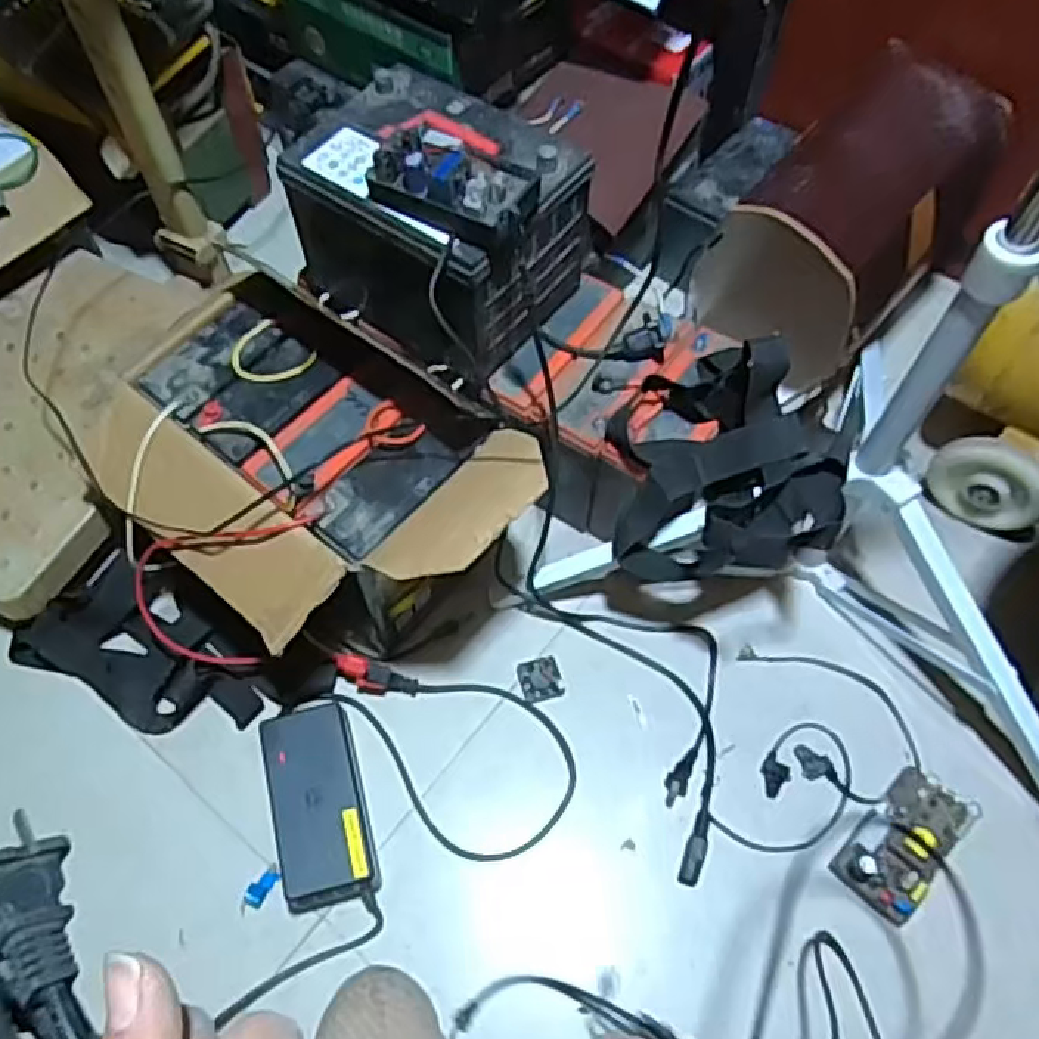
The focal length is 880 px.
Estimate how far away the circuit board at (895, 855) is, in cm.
77.0
